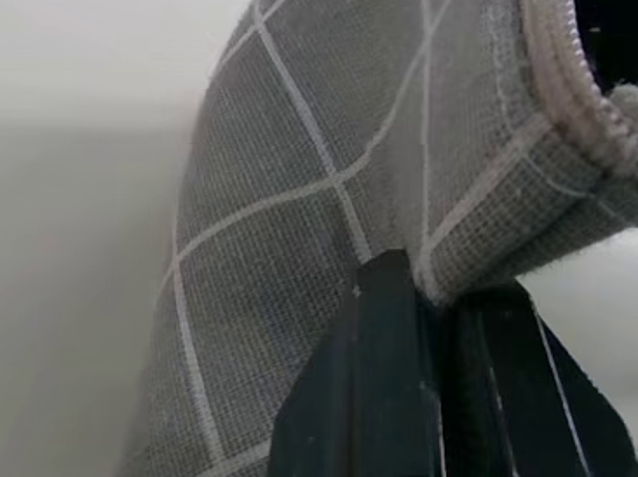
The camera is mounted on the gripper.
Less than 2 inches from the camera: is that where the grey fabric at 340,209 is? No.
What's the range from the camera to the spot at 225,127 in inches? 5.6 inches.
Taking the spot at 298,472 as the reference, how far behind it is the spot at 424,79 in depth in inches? 1.4 inches.
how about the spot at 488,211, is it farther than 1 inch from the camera Yes.
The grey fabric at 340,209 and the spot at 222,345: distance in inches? 1.2 inches.
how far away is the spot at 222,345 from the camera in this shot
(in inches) 4.5 inches.
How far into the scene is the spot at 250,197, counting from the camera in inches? 4.9 inches.
